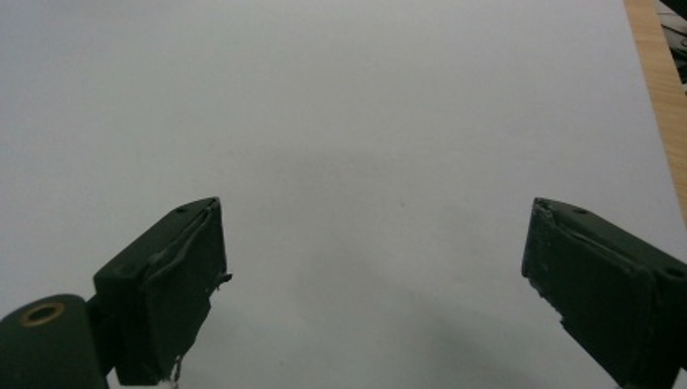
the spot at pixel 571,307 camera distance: 76 millimetres
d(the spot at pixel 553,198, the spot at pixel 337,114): 111 millimetres
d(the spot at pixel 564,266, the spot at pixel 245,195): 123 millimetres
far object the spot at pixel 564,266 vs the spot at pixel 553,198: The spot at pixel 553,198
